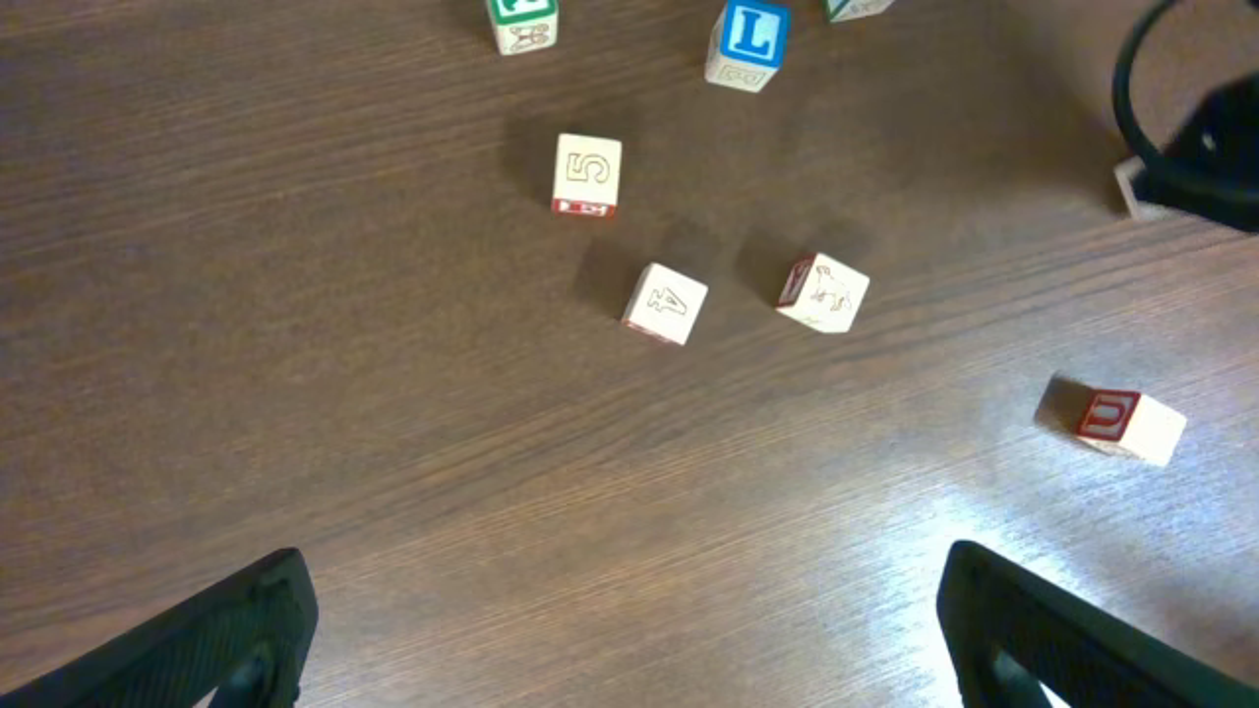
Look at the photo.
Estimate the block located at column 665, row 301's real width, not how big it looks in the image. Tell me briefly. 0.032 m, roughly.
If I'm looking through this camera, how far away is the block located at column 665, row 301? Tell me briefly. It's roughly 0.303 m from the lens.
